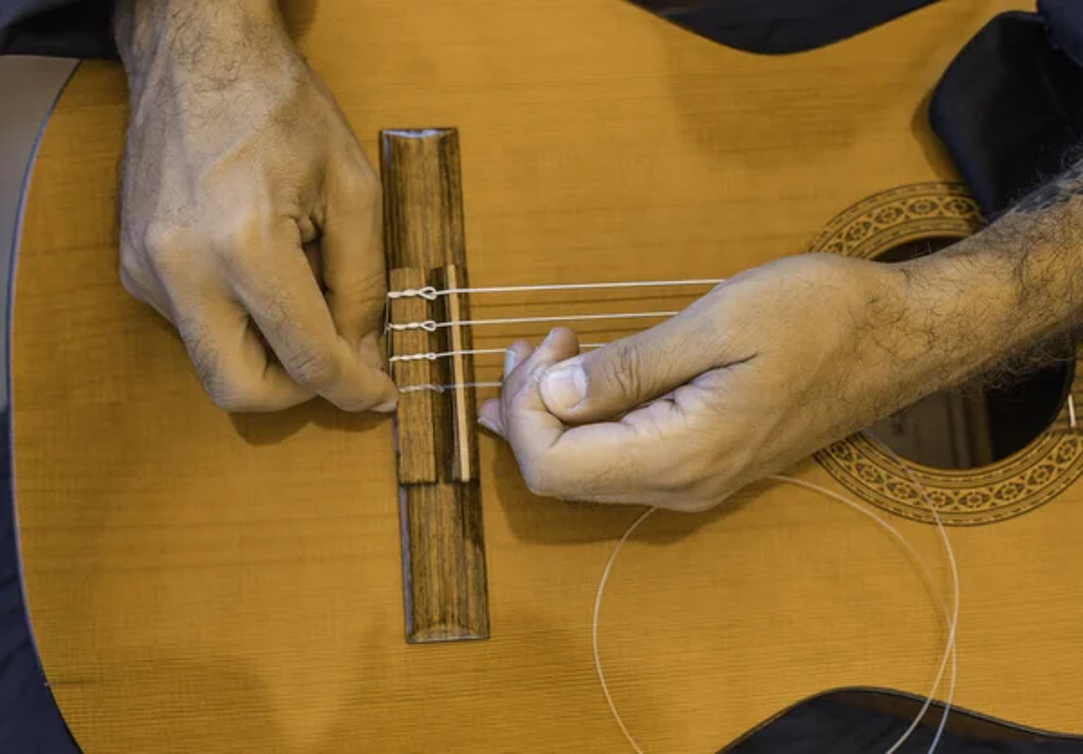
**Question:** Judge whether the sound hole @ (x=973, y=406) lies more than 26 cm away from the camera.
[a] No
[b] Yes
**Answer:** b

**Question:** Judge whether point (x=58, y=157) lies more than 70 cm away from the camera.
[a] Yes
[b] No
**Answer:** b

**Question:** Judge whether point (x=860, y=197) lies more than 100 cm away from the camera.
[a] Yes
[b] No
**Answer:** b

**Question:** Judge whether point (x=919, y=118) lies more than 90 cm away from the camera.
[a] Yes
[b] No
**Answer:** b

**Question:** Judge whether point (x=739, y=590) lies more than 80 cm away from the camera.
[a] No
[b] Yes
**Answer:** a

